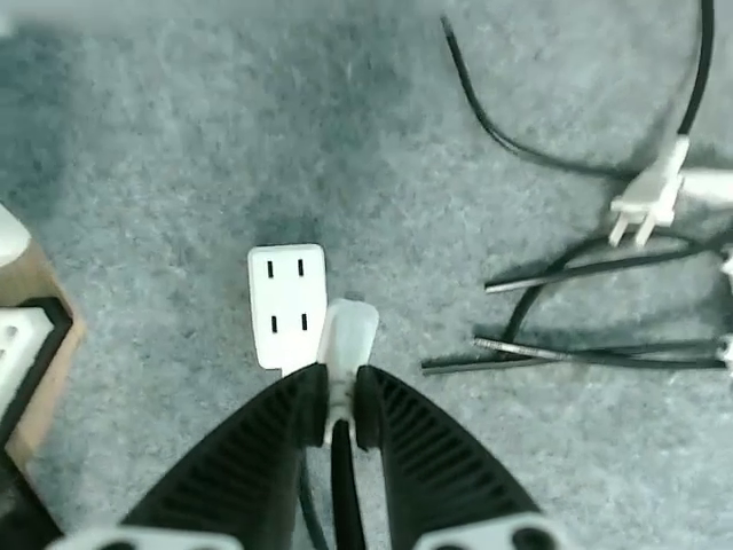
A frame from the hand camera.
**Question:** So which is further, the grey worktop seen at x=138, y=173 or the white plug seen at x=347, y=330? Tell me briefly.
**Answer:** The grey worktop sits farther back.

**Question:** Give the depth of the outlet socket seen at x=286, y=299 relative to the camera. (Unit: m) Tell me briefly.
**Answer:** Estimated at 0.204 m.

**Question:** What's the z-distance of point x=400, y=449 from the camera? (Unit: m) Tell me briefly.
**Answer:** It's about 0.098 m away.

